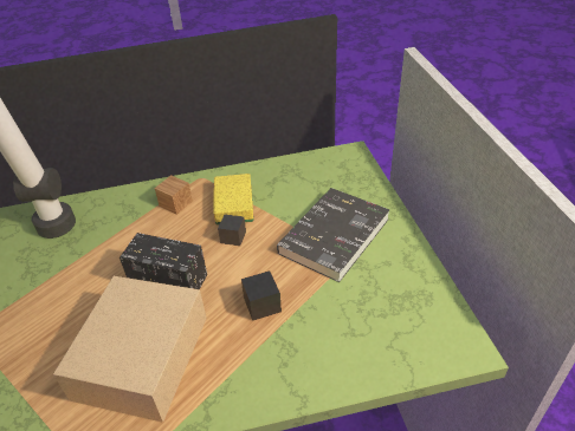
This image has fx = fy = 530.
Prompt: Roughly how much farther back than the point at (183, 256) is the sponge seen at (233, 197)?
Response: ~6.6 inches

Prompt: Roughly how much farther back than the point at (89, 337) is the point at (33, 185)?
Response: ~7.3 inches

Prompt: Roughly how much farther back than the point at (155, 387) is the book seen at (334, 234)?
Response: ~10.3 inches

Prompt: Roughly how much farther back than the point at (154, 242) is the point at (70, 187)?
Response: ~18.8 inches

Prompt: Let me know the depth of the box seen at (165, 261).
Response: ~32.6 inches

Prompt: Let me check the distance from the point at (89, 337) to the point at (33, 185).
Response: ~13.2 inches

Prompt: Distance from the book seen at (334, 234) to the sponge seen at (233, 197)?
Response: ~8.2 inches

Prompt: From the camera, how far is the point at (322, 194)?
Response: ~41.3 inches

